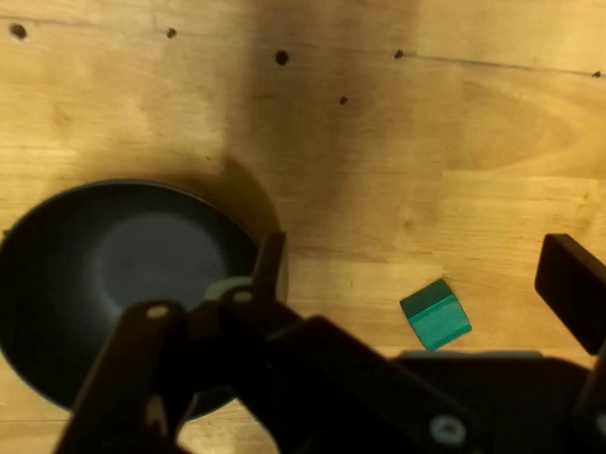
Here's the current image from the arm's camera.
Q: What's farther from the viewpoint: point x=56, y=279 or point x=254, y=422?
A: point x=254, y=422
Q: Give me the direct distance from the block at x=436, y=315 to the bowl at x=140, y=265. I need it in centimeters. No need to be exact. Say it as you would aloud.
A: twenty-two centimetres
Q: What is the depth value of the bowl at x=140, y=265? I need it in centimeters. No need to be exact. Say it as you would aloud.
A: thirty-four centimetres
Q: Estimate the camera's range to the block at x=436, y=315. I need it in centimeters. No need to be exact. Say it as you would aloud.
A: thirty-five centimetres
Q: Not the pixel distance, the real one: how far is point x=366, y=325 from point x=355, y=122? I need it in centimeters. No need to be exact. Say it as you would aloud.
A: sixteen centimetres
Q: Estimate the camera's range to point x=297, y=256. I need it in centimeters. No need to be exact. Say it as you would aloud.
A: thirty-four centimetres
